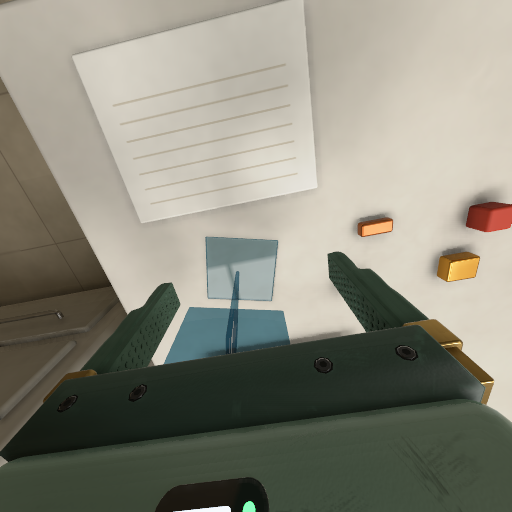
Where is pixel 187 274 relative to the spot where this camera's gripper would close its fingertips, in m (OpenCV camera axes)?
(-0.083, 0.006, 0.115)

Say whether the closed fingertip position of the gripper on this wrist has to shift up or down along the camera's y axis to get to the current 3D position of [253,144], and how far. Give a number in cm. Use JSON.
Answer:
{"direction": "up", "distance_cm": 12.7}

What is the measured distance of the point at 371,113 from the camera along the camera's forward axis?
0.20m

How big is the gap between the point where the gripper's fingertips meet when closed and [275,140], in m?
0.14

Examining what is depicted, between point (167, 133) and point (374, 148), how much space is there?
20.6 centimetres

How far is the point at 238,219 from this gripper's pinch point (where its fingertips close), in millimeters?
108

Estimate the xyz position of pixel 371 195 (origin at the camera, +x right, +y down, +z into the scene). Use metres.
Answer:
(0.128, -0.067, 0.232)

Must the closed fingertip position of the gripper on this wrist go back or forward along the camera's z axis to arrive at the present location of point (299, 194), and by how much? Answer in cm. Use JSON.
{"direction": "forward", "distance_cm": 7.9}

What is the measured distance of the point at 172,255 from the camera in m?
0.26

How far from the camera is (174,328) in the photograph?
300mm

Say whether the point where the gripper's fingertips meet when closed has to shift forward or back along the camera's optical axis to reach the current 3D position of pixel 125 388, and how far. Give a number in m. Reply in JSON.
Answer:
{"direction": "back", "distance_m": 0.092}

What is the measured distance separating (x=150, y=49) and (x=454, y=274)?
0.39 metres

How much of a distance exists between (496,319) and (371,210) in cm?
26.6

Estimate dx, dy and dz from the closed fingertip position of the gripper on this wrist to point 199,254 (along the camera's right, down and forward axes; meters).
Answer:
(-0.065, -0.019, 0.105)

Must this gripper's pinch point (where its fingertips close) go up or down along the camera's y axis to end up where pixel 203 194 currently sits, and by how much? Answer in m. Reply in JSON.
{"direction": "up", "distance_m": 0.083}

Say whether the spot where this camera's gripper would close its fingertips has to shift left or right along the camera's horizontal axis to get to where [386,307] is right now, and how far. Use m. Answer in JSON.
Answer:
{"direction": "right", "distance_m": 0.057}

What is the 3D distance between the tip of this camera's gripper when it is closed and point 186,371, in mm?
94

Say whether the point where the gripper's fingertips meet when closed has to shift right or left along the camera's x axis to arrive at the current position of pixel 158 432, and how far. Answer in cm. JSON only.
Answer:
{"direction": "left", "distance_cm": 1.8}

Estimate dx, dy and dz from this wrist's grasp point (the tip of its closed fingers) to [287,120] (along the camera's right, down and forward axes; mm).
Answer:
(34, -146, 48)

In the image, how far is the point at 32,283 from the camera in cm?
113.7
